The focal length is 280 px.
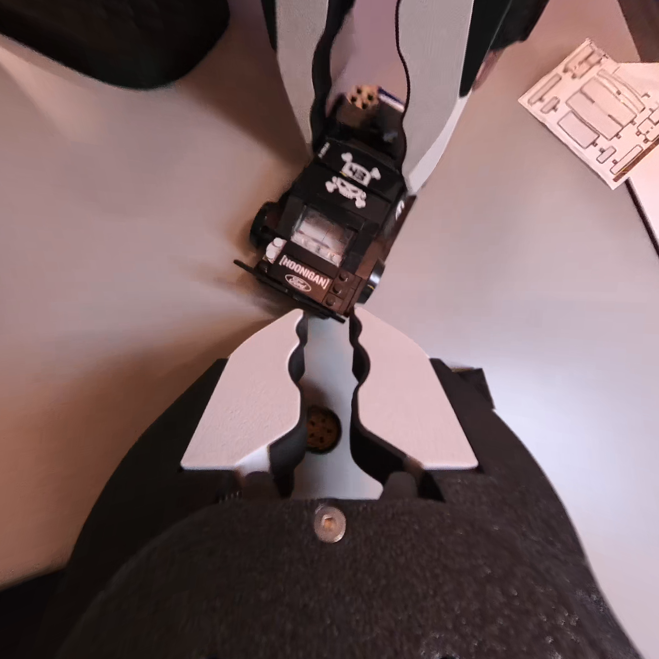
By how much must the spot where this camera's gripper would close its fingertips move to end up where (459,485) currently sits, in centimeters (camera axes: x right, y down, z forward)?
(2.8, 4.1, -8.5)

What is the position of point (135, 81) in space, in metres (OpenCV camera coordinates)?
(-0.132, -0.169, 0.188)

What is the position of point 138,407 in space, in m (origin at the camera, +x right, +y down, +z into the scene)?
(-0.103, 0.042, 0.148)

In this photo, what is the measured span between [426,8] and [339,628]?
17.2 cm

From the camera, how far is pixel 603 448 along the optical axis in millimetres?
174

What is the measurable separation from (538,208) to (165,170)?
26.9cm

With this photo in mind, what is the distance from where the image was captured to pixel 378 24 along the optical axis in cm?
23.4

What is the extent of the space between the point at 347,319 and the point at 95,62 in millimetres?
237

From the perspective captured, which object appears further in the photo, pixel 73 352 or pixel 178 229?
pixel 178 229

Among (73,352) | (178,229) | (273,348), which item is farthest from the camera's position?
(178,229)

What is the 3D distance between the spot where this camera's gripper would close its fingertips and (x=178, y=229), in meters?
0.113

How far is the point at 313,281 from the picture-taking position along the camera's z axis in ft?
0.502

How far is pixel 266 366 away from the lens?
0.300ft

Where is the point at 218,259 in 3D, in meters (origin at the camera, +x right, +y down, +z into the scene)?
(-0.069, -0.044, 0.173)

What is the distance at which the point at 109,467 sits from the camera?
0.461 feet

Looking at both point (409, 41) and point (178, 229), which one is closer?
point (409, 41)

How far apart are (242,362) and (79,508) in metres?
0.127

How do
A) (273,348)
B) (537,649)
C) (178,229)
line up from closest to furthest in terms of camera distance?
(537,649), (273,348), (178,229)

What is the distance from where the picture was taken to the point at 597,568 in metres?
0.156

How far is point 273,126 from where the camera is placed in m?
0.199

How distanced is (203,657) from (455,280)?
199 millimetres

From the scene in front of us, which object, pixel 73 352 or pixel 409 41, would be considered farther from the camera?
pixel 73 352

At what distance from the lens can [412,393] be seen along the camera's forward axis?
0.266 feet

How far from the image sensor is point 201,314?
0.538ft

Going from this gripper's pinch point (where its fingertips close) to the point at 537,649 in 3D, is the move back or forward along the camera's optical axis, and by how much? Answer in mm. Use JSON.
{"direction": "back", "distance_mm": 107}

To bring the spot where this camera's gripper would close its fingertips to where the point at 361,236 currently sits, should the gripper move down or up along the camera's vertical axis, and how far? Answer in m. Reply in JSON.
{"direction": "up", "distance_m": 0.044}

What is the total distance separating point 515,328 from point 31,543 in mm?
289
